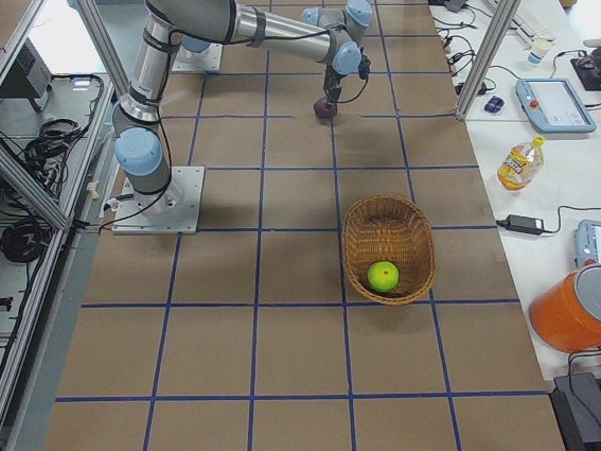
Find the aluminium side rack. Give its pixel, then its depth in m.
(34, 137), 2.261 m
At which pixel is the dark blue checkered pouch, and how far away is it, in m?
(494, 104), 1.527 m
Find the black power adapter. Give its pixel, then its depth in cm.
(512, 222), 126.0 cm
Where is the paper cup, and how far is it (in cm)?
(541, 46), 162.6 cm
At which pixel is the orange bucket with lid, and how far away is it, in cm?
(590, 307), 91.5 cm
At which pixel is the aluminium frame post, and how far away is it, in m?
(502, 20), 1.102 m
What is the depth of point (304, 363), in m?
0.98
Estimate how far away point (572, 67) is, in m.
1.67
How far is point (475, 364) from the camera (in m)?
0.98
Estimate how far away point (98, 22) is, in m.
1.10
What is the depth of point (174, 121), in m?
1.40
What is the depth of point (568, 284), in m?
0.97
